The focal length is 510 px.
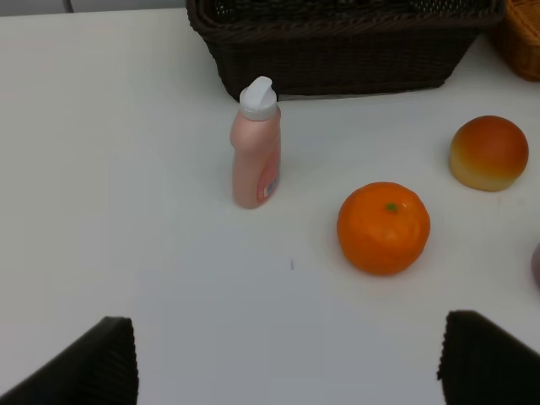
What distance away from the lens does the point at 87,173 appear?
47.0 centimetres

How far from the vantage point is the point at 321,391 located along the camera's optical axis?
35.8cm

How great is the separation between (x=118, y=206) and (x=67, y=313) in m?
0.102

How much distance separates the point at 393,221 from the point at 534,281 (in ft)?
0.438

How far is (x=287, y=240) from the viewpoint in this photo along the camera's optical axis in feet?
1.425

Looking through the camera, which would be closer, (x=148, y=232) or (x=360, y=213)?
(x=360, y=213)

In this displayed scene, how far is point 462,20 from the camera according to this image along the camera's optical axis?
464 millimetres

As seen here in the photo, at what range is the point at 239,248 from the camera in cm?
42.8

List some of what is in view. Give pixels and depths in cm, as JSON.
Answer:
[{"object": "red-orange peach-like fruit", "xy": [489, 153], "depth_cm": 44.7}, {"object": "pink white-capped bottle", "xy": [256, 148], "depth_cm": 39.6}]

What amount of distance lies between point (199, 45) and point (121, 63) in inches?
3.45

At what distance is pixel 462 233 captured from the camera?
442 millimetres

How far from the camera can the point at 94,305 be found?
39.4 cm

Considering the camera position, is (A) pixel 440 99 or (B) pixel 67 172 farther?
(A) pixel 440 99

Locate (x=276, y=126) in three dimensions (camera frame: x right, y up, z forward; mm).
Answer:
(6, 57, 402)

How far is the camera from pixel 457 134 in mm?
471

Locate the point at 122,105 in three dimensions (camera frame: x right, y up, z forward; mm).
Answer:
(-148, 96, 522)

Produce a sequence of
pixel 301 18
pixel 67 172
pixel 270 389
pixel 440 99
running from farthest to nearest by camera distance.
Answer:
pixel 301 18 → pixel 440 99 → pixel 67 172 → pixel 270 389

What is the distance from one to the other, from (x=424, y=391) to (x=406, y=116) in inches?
10.83
